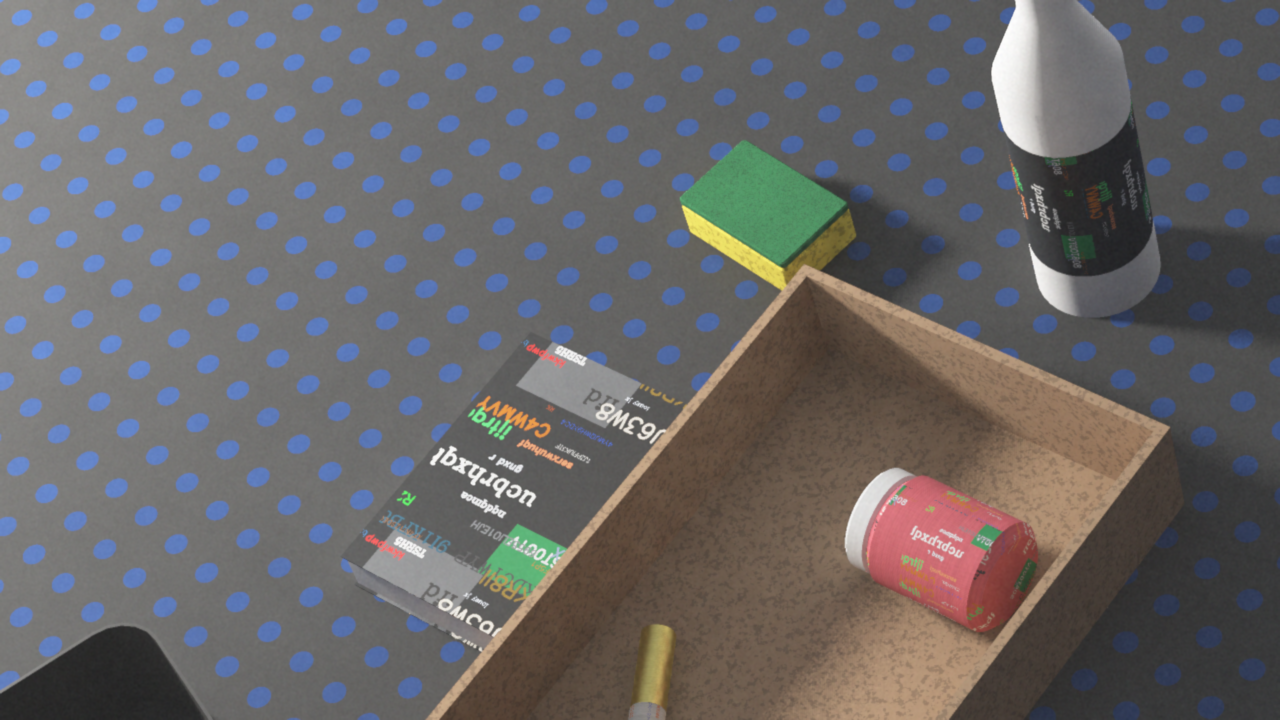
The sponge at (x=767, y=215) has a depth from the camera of 7.7 ft.
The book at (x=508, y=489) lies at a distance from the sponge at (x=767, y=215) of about 0.8 ft.
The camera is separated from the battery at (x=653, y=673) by 7.1 ft.
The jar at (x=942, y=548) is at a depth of 6.9 ft.
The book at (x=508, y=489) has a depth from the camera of 7.4 ft.
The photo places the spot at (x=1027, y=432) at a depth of 7.3 ft.
